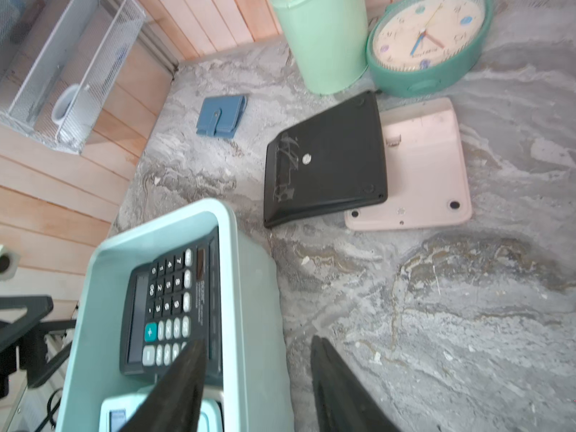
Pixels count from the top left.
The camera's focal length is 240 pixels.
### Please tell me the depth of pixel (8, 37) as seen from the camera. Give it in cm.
34.2

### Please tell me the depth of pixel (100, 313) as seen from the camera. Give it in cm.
26.2

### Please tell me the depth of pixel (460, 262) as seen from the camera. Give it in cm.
25.8

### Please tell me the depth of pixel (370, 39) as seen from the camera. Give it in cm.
33.1

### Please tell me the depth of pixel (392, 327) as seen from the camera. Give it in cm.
26.3

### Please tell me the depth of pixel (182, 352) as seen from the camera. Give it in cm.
8.0

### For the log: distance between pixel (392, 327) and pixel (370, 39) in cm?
33.0

